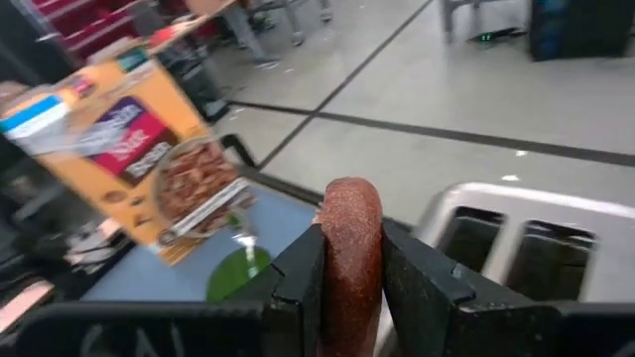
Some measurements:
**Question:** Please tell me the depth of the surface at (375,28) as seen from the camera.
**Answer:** 3.34 m

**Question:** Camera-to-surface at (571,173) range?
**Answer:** 1.42 m

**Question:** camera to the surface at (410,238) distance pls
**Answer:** 0.09 m

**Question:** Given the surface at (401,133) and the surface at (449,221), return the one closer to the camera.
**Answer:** the surface at (449,221)

